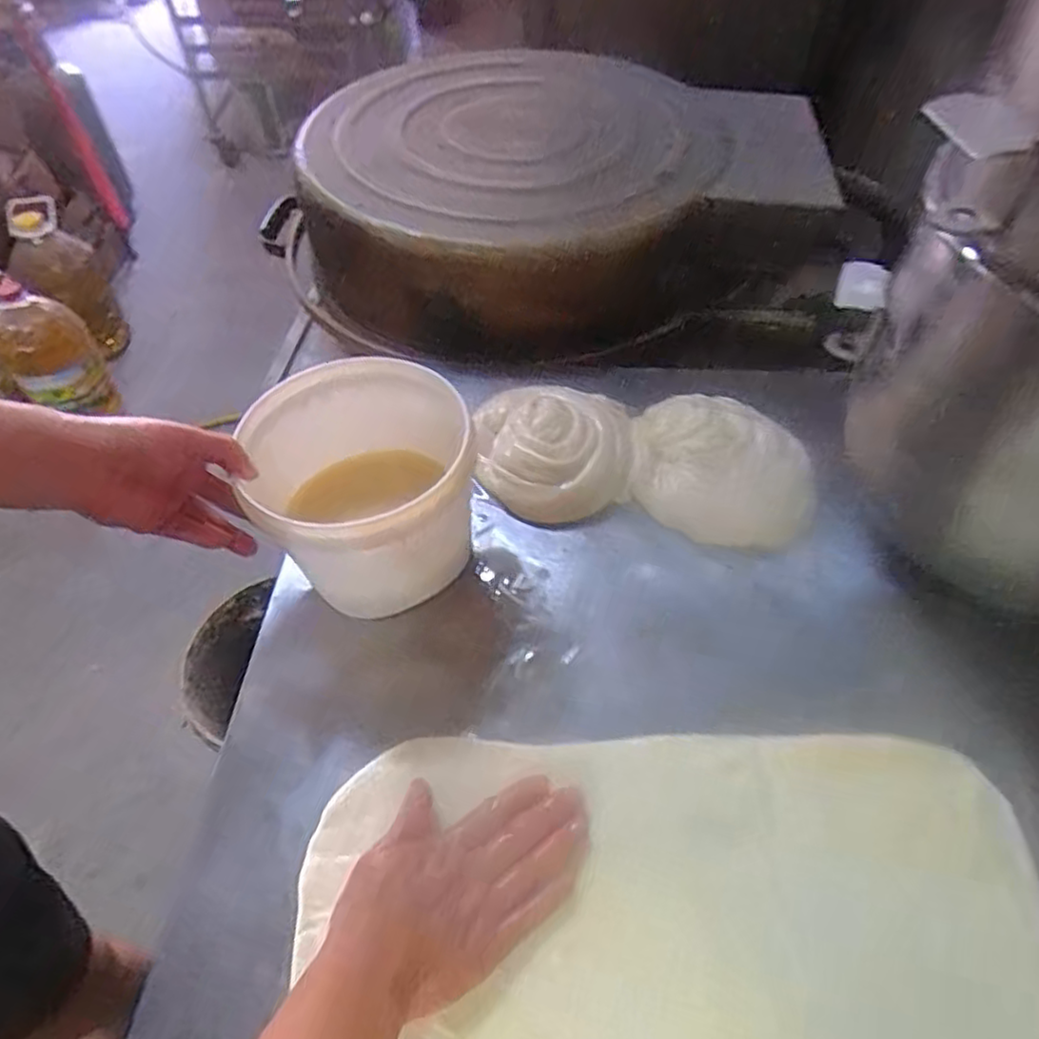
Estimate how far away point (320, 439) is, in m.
0.53
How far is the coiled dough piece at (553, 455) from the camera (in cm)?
69.7
